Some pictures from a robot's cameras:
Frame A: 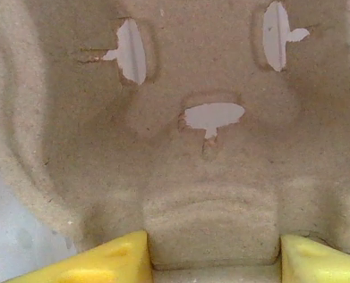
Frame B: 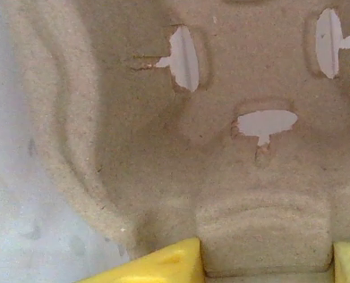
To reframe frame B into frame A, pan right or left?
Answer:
Right.
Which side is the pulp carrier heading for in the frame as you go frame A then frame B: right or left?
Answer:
Right.
